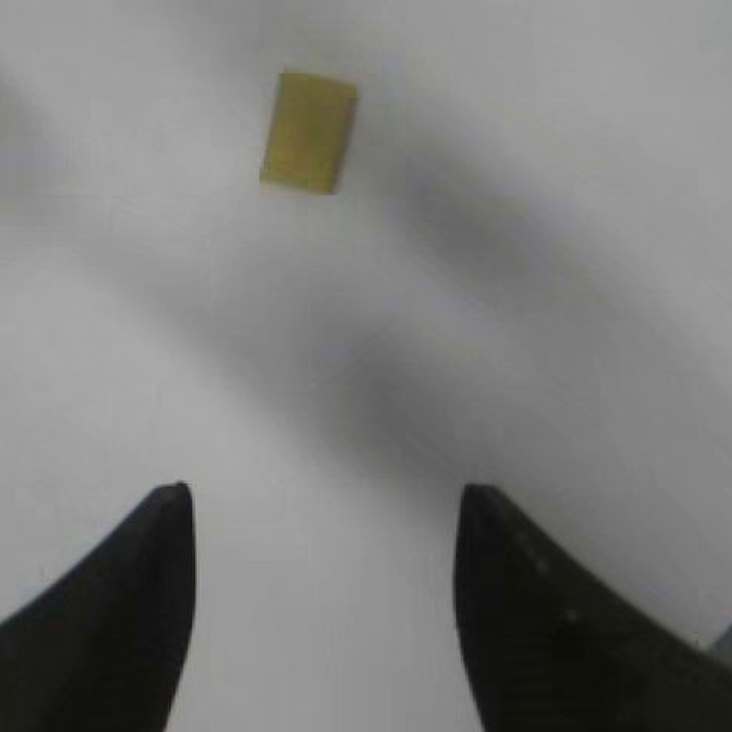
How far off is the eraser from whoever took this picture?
9 inches
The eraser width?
1 inch
